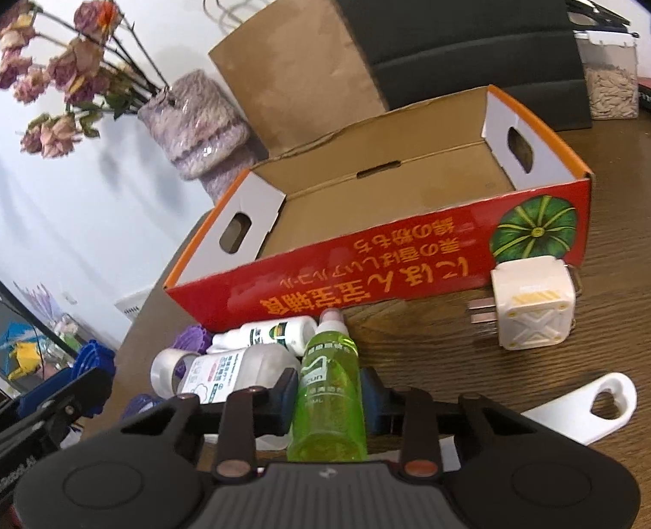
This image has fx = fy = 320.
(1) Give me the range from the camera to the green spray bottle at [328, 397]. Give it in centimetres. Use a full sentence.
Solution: The distance from the camera to the green spray bottle at [328, 397] is 11.4 centimetres.
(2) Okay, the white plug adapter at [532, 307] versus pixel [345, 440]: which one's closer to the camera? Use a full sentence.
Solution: Looking at the white plug adapter at [532, 307] and pixel [345, 440], what sits nearer the lens is pixel [345, 440].
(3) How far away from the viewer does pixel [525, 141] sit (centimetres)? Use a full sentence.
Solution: The camera sees pixel [525, 141] at a depth of 22.1 centimetres.
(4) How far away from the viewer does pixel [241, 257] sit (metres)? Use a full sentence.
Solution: Pixel [241, 257] sits 0.344 metres from the camera.
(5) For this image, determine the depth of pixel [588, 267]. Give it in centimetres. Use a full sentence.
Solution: From the viewpoint of this photo, pixel [588, 267] is 16.3 centimetres away.
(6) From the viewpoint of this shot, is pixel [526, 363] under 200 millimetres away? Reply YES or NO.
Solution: YES
